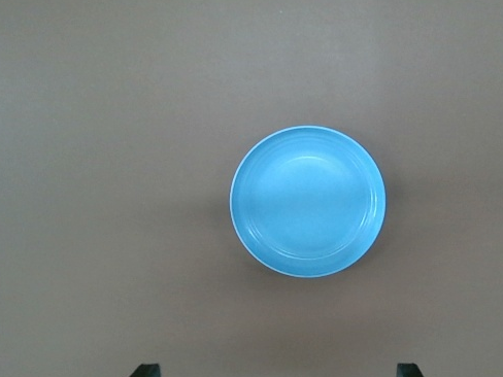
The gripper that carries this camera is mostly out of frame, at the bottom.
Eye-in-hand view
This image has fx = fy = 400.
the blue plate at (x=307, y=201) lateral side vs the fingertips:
right
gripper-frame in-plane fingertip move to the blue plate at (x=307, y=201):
right 0.5 in and up 2.3 in
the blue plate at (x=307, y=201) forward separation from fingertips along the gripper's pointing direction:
14.4 in
